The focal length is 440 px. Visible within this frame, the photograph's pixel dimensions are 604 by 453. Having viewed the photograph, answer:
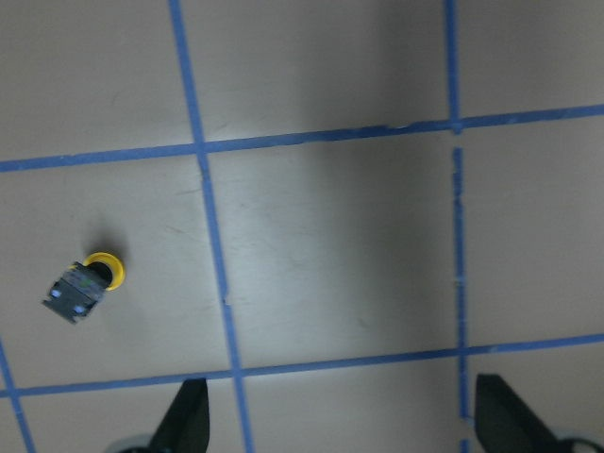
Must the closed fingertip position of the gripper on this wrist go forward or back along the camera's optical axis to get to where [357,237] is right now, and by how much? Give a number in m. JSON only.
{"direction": "forward", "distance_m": 0.275}

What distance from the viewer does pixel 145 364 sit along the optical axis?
46.3cm

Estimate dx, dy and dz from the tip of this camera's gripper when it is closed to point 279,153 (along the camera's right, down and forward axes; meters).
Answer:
(-0.036, -0.128, 0.253)

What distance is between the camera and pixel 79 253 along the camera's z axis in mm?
432

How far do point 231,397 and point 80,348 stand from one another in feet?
0.547

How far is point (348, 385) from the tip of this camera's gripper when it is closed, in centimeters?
33.7

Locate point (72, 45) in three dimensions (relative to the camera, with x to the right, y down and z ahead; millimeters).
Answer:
(-205, -161, 385)

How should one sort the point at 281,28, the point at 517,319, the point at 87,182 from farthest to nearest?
the point at 517,319
the point at 87,182
the point at 281,28

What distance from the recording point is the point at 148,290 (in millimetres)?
443

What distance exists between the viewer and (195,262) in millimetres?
437

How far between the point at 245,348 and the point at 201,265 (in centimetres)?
10.1

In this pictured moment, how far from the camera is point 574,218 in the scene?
0.435 metres

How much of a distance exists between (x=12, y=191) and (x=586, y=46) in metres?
0.550

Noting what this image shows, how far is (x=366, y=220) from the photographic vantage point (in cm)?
43.1

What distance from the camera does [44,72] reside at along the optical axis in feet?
1.280

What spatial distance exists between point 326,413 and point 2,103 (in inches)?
17.52

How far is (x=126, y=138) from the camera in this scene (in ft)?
1.332

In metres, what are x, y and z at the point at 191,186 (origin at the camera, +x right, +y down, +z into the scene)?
(-0.108, -0.040, 0.418)

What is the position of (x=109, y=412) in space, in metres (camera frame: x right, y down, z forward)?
(-0.213, 0.202, 0.476)

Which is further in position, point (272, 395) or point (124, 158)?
point (272, 395)

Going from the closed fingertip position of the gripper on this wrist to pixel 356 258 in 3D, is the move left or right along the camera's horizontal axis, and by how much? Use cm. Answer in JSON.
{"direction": "right", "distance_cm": 3.9}

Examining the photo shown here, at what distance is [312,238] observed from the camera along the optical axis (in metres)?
0.434

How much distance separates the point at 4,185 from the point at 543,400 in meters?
0.602

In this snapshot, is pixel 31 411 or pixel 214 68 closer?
pixel 214 68

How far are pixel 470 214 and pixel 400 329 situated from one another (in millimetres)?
139

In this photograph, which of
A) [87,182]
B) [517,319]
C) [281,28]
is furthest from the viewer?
[517,319]

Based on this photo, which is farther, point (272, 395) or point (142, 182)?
point (272, 395)
